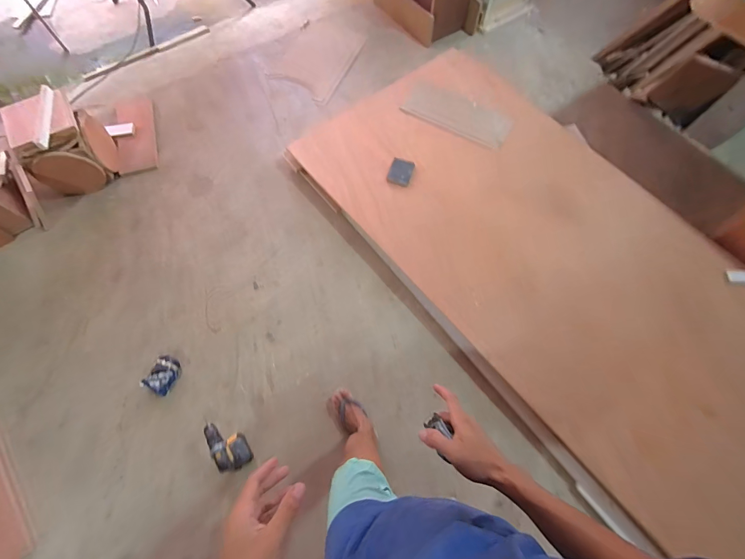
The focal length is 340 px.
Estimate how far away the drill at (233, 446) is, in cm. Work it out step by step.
Endpoints: (212, 423), (230, 471)
Real span ~ 18.7 cm
Span in pixels = sqrt((230 - 212)**2 + (471 - 423)**2) = 51 px
Depth = focal length * real span / span in pixels = 340 * 18.7 / 51 = 124.7 cm
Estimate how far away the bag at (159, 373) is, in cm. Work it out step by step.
Endpoints: (176, 358), (151, 391)
Real span ~ 16.7 cm
Span in pixels = sqrt((176 - 151)**2 + (391 - 358)**2) = 41 px
Depth = focal length * real span / span in pixels = 340 * 16.7 / 41 = 138.5 cm
